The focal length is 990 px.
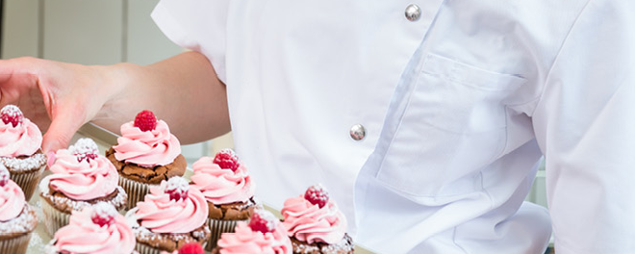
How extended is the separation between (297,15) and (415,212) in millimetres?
251

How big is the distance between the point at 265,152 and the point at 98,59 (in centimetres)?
113

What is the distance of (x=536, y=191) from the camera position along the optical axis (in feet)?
7.35

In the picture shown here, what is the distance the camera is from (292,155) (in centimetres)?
110

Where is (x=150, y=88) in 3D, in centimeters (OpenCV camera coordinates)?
(-21, -5, 124)

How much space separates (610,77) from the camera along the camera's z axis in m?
0.94

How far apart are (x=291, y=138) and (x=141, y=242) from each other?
0.20 metres

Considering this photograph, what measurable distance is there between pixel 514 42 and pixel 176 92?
1.50ft

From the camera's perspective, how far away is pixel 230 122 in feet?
4.36

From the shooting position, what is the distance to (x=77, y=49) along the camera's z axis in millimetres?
2171

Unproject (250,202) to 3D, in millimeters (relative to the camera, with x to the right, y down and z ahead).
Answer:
(-77, 87, 1129)

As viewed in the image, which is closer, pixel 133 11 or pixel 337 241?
pixel 337 241

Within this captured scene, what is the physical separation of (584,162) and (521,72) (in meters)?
0.11

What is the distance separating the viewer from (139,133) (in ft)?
3.79

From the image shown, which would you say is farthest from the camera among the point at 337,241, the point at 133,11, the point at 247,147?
the point at 133,11

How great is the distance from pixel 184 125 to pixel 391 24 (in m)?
0.36

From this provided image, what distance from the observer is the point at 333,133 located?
1.07 meters

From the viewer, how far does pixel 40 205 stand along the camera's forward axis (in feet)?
3.80

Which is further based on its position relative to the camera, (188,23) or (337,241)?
(188,23)

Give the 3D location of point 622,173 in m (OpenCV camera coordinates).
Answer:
(0.29, 0.04, 0.95)

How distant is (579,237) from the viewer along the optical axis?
99cm

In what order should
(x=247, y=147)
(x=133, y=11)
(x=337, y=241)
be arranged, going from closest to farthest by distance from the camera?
(x=337, y=241), (x=247, y=147), (x=133, y=11)
